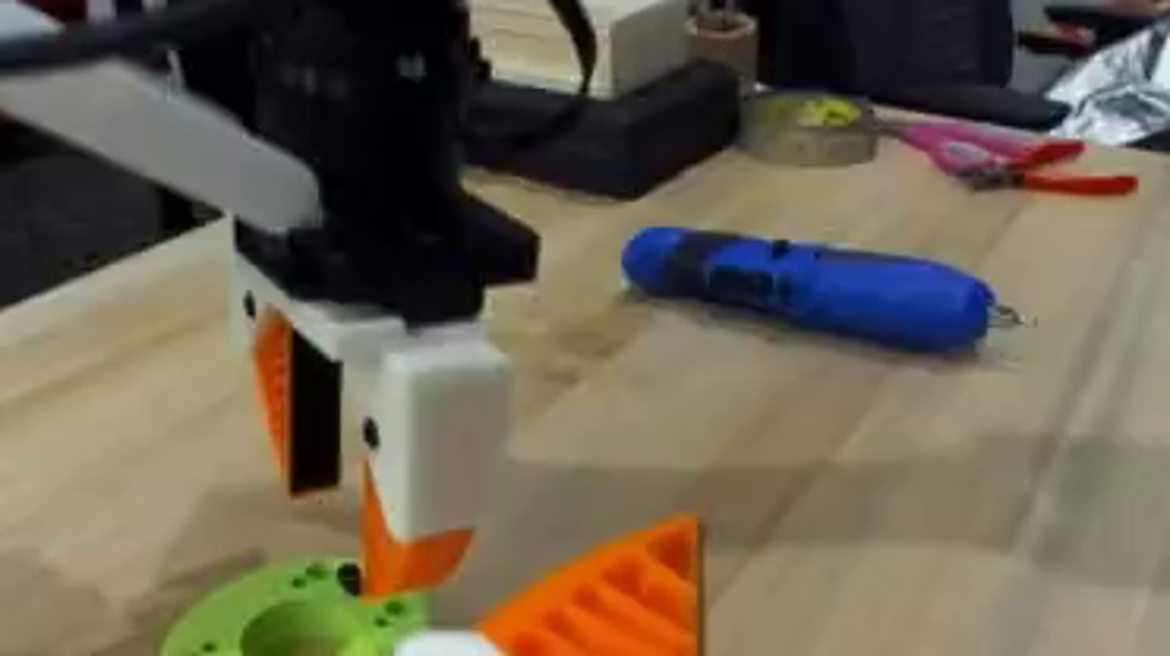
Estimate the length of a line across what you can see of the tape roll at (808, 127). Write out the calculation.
True span ≈ 10.0 cm
Opposite edges: (742, 129), (875, 129)
Span in pixels = 875 − 742 = 133 px
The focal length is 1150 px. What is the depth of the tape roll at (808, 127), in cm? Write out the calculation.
Depth = focal length × true span ÷ span in pixels = 1150 × 10.0 ÷ 133 = 86.5 cm
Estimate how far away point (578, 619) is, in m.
0.171
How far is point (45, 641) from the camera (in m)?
0.412
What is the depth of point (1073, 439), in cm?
54.4
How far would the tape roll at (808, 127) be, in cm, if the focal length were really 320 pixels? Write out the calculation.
Depth = focal length × true span ÷ span in pixels = 320 × 10.0 ÷ 133 = 24.1 cm
